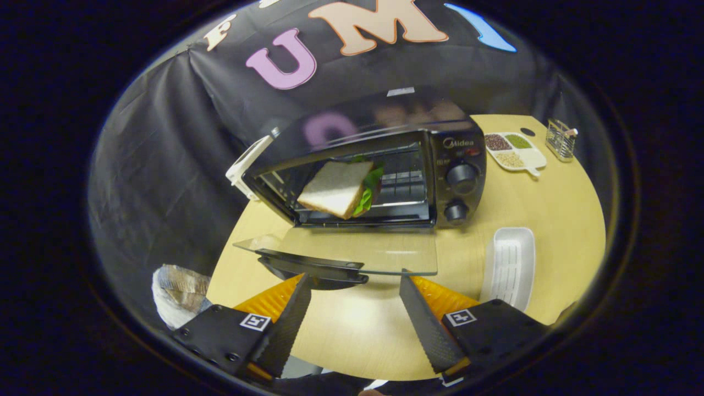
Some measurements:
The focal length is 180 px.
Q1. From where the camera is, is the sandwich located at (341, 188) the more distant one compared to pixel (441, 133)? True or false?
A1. True

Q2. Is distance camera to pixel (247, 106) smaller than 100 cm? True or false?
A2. True

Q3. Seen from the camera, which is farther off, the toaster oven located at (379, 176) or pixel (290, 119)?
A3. That would be pixel (290, 119).

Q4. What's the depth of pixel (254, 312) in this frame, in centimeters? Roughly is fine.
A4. Roughly 7 cm from the viewpoint.

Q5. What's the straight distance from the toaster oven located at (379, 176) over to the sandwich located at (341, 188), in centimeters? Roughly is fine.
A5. Approximately 6 cm.

